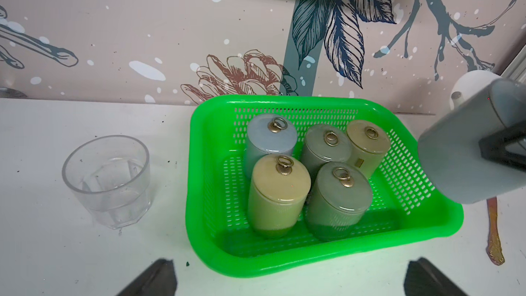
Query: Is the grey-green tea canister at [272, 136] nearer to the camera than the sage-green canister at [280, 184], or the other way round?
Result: The sage-green canister
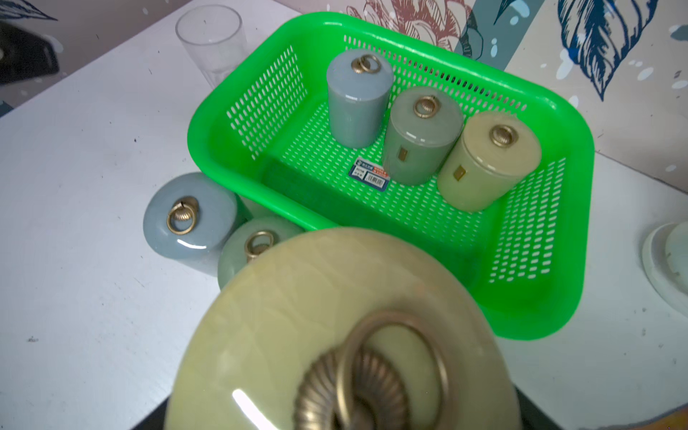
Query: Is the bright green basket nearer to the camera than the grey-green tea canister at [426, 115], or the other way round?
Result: The grey-green tea canister
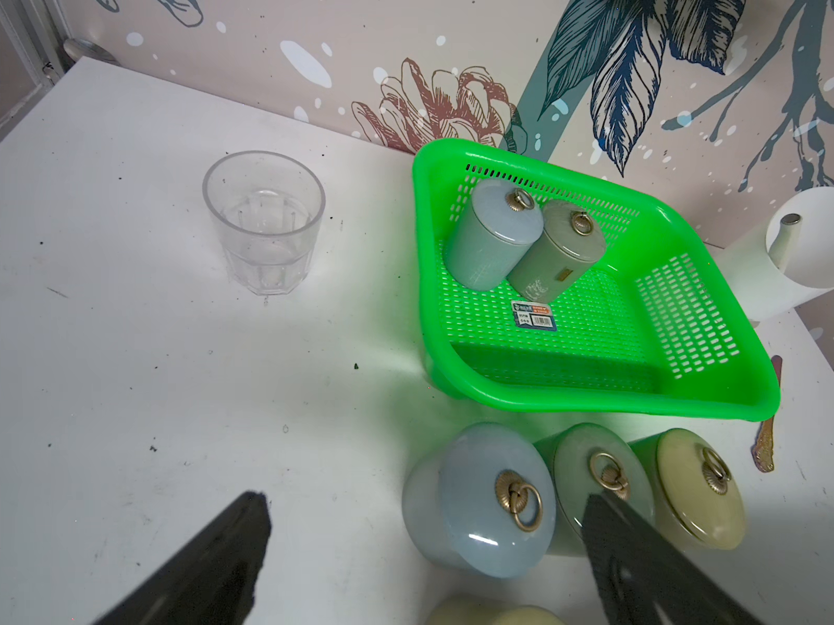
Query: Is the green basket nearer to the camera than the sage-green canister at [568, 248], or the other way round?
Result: The sage-green canister
